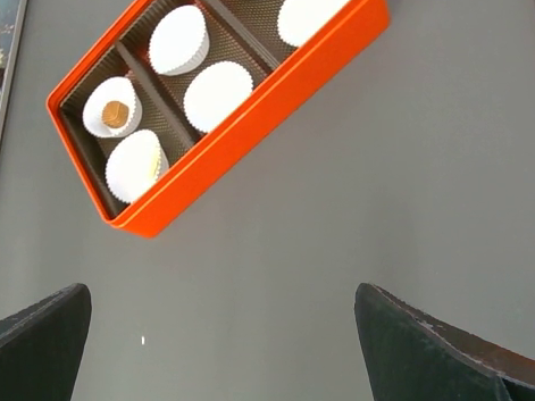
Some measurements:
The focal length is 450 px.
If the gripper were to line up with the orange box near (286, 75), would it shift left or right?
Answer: Right
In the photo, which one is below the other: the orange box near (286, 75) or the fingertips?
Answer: The fingertips
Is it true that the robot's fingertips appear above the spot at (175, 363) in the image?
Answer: Yes
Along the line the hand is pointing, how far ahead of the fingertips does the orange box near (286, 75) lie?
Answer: 26.0 cm
